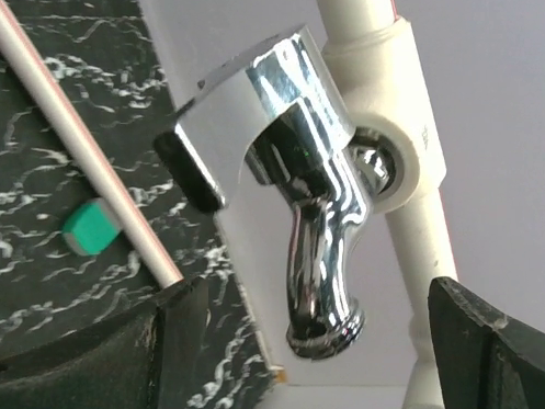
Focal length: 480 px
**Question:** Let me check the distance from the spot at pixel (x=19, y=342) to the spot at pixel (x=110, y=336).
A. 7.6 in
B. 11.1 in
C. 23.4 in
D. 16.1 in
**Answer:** D.

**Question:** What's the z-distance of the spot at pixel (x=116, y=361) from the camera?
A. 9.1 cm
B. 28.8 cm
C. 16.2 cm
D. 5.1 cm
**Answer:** A.

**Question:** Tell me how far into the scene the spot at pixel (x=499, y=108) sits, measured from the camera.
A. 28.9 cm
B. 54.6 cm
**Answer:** B.

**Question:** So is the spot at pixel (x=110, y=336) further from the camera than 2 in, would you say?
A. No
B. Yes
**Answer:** B.

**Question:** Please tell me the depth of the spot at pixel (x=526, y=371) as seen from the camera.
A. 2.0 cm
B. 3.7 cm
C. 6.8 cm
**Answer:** C.

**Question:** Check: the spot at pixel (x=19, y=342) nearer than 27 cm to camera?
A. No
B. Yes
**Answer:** A.

